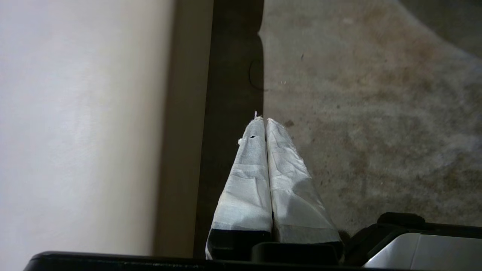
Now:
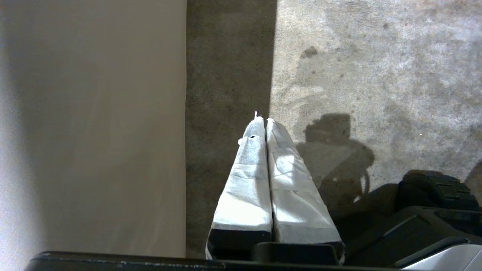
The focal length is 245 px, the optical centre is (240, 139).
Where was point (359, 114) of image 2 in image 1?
[331, 168]
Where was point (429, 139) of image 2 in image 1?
[389, 187]
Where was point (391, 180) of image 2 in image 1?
[368, 225]
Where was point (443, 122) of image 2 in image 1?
[395, 173]
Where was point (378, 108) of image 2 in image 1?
[344, 163]
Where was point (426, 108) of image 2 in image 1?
[380, 162]
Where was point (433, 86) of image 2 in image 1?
[381, 146]
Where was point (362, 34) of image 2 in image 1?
[323, 112]
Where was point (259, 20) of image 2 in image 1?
[251, 104]
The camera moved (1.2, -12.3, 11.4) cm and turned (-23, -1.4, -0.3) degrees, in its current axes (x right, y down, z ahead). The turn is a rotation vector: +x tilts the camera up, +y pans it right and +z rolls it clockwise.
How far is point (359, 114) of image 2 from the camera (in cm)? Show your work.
Same point in image 1: (331, 168)
Lens distortion: small
Corrected for the turn = (331, 168) rotated by (23, 1.4, 0.3) degrees = (341, 68)
Shift in y = 68 − 114 = -46 px
Pixels from centre = 68 − 139 = -71 px
Depth = (focal length × move down − pixels from centre × move ahead) / shift = (245 × (-12.3) − (-71) × 11.4) / (-46) = (-3013.5 − (-809.4)) / (-46) = -2204.1 / (-46) = 47.9 cm
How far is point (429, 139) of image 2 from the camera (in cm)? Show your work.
Same point in image 1: (389, 187)
Lens distortion: small
Corrected for the turn = (389, 187) rotated by (23, 1.4, 0.3) degrees = (398, 88)
Shift in y = 88 − 139 = -51 px
Pixels from centre = 88 − 139 = -51 px
Depth = (focal length × move down − pixels from centre × move ahead) / shift = (245 × (-12.3) − (-51) × 11.4) / (-51) = (-3013.5 − (-581.4)) / (-51) = -2432.1 / (-51) = 47.7 cm
